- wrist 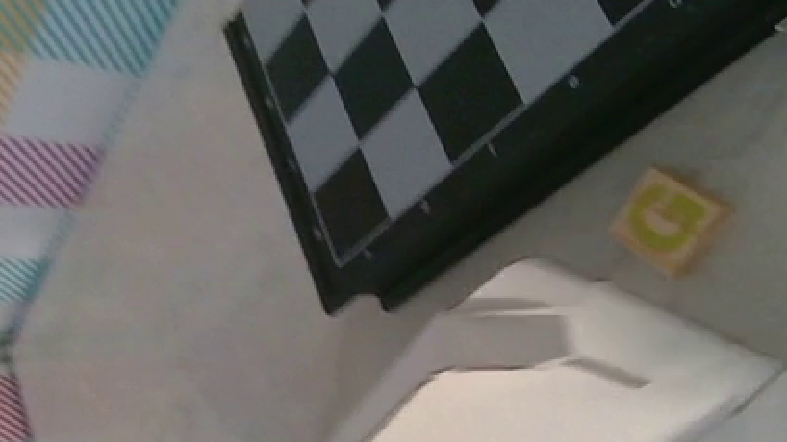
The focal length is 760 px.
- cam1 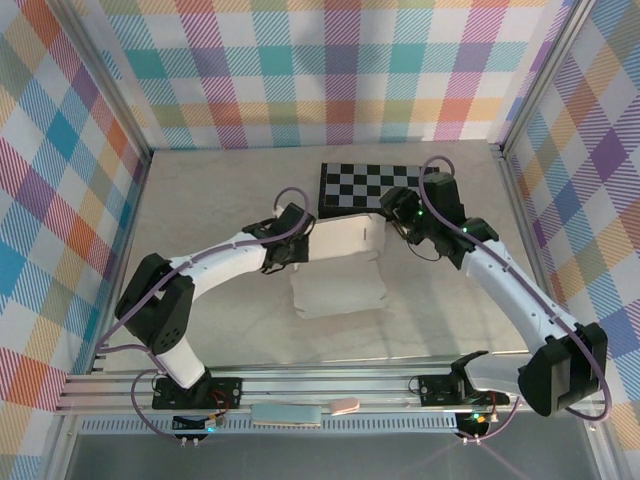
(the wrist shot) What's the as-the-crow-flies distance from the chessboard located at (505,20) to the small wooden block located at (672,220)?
About 96 mm.

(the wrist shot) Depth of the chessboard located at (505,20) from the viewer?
About 280 mm.

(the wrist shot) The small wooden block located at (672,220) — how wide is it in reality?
About 32 mm.

